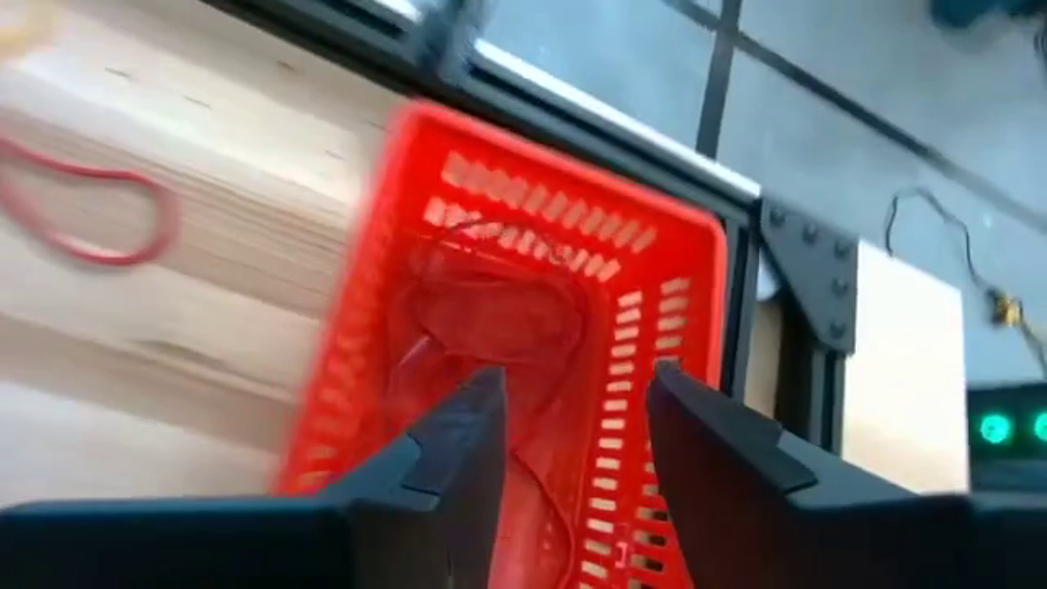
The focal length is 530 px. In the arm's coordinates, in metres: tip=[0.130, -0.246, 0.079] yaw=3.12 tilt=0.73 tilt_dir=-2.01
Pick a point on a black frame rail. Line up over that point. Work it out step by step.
Black frame rail: pixel (416, 56)
Going straight down, the gripper lands at: (475, 414)
Error right in the picture ≈ -0.034 m
Error up in the picture ≈ 0.127 m
Picture right, in the arm's axes = (cos(yaw), sin(yaw)) = (cos(3.12), sin(3.12)) = (-1.000, 0.022)
Picture up, in the arm's axes = (-sin(yaw), cos(yaw)) = (-0.022, -1.000)
Move = error right · picture right + error up · picture up = -0.034 · (-1.000, 0.022) + 0.127 · (-0.022, -1.000) = (0.031, -0.128) m
New position = tip + move = (0.130, -0.246) + (0.031, -0.128) = (0.161, -0.374) m
Distance to move = √(0.031² + (-0.128)²) = 0.132 m
Lined up before the move (within 0.02 m)? 0.132 ≥ 0.02, so no
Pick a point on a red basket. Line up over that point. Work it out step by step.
Red basket: pixel (642, 246)
Going straight down, the gripper lands at: (475, 414)
Error right in the picture ≈ 0.051 m
Error up in the picture ≈ 0.059 m
Picture right, in the arm's axes = (cos(yaw), sin(yaw)) = (cos(3.12), sin(3.12)) = (-1.000, 0.022)
Picture up, in the arm's axes = (-sin(yaw), cos(yaw)) = (-0.022, -1.000)
Move = error right · picture right + error up · picture up = 0.051 · (-1.000, 0.022) + 0.059 · (-0.022, -1.000) = (-0.052, -0.058) m
New position = tip + move = (0.130, -0.246) + (-0.052, -0.058) = (0.078, -0.304) m
Distance to move = √((-0.052)² + (-0.058)²) = 0.078 m
Lined up before the move (within 0.02 m)? 0.078 ≥ 0.02, so no
